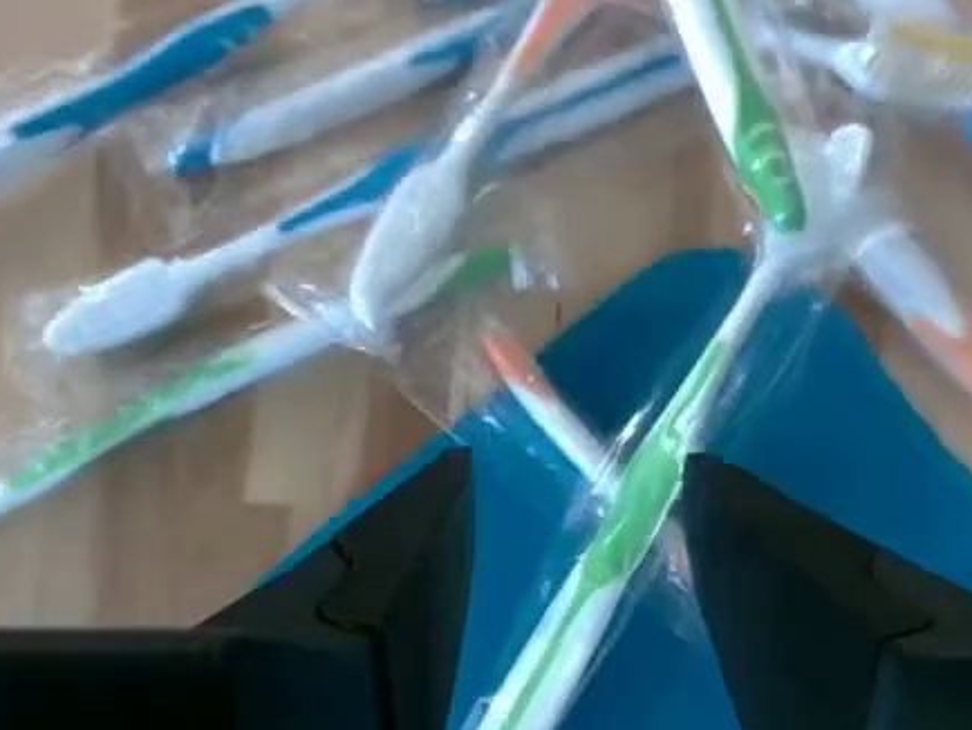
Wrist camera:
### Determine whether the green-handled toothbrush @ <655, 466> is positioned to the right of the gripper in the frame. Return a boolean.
True

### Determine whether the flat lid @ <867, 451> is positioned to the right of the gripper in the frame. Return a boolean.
True

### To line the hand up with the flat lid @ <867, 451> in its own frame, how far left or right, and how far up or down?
It's 0.073 metres to the right and 0.021 metres down in the gripper's frame.

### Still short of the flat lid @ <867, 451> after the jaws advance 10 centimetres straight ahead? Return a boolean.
False

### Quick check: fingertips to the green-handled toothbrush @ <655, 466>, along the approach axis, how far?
Close to 0.037 metres.

